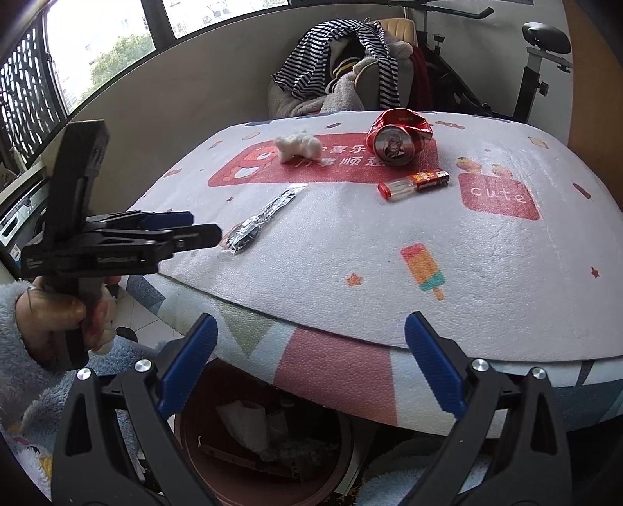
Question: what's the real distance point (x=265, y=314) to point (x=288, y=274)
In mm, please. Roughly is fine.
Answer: 39 mm

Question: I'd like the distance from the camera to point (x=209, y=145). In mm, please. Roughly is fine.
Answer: 584 mm

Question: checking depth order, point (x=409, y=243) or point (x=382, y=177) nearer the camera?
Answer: point (x=409, y=243)

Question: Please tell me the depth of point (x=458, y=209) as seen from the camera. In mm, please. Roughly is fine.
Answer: 196 mm

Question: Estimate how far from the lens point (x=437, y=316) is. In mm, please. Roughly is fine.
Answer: 137 mm

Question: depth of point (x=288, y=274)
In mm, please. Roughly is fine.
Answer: 196 mm

